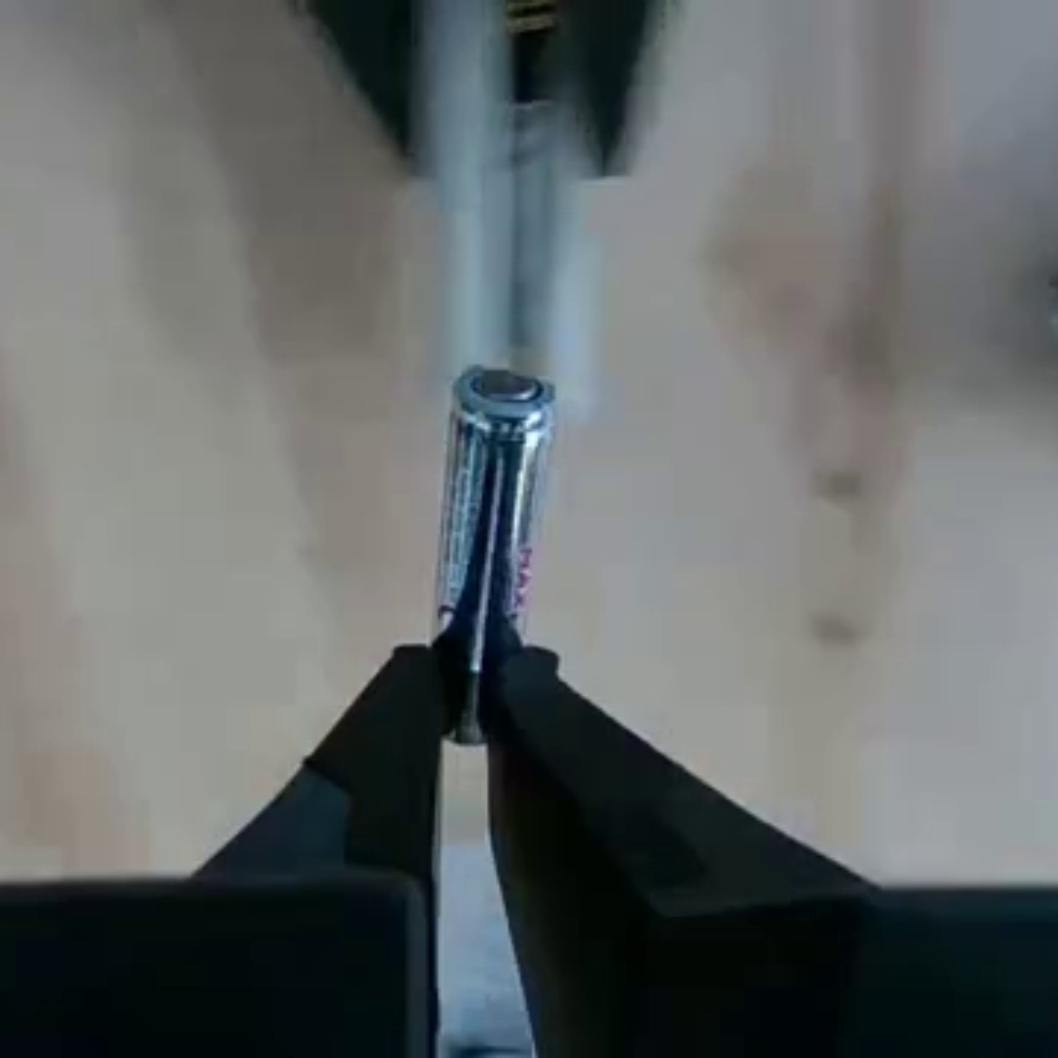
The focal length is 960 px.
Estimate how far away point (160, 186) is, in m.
0.14
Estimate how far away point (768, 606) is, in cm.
15.9
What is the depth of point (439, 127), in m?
0.12
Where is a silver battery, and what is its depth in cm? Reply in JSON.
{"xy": [504, 401], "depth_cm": 9.7}
